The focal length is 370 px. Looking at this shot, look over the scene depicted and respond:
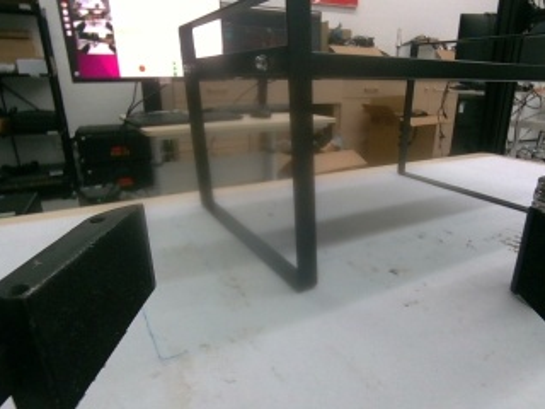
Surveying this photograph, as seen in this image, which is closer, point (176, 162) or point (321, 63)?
point (321, 63)

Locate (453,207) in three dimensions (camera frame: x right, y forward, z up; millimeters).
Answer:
(203, 402, -3)

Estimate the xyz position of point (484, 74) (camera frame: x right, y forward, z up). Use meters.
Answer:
(0.163, 0.273, 0.100)

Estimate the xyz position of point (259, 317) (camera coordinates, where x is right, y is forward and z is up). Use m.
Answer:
(-0.007, 0.222, -0.068)

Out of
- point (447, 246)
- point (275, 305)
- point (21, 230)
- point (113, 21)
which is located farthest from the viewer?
point (113, 21)

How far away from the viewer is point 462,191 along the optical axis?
0.453 metres

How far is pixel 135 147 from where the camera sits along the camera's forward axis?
8.528 feet

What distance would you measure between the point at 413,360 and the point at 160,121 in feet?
4.392

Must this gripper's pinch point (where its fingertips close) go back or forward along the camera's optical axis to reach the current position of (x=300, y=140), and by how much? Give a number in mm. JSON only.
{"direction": "forward", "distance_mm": 99}

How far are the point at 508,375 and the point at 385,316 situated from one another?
68 mm

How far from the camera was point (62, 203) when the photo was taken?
2.489 meters

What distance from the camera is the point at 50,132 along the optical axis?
2.581 m

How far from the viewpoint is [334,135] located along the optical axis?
2860 mm

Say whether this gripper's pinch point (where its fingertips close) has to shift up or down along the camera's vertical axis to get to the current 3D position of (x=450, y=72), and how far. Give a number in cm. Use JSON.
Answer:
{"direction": "up", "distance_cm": 10.2}

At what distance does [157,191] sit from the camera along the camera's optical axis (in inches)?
68.53

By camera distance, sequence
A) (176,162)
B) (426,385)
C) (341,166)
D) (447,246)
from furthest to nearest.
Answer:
(341,166) → (176,162) → (447,246) → (426,385)

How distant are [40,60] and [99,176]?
0.786 meters

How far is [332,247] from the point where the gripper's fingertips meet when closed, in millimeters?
202

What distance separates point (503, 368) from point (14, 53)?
9.832ft

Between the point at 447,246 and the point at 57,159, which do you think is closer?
the point at 447,246

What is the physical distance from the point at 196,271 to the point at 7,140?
299.4 cm

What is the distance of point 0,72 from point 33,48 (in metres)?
0.241

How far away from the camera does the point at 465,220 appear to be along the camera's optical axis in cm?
36.4

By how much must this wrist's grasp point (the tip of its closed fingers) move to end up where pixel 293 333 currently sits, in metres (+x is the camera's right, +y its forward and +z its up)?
(-0.004, 0.095, -0.065)

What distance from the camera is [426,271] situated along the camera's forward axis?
0.268 m

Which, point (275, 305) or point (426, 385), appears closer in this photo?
point (426, 385)

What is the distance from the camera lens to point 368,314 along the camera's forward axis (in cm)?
22.1
